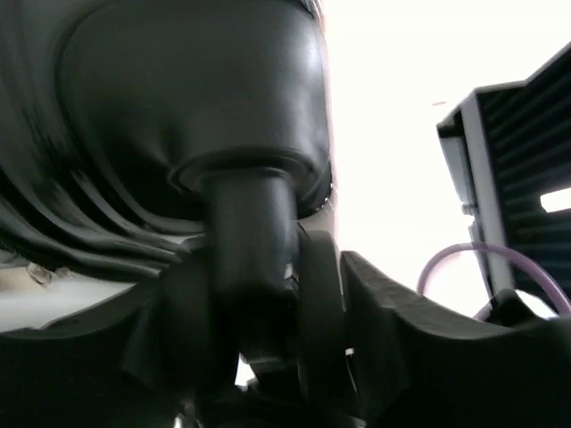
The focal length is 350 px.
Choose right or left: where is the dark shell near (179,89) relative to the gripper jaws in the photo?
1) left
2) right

1)

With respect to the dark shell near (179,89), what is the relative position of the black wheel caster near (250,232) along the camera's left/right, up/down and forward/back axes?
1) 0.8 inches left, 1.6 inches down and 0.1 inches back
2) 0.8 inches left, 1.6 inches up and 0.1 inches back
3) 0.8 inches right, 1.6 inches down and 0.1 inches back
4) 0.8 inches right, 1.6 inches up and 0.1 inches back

3)

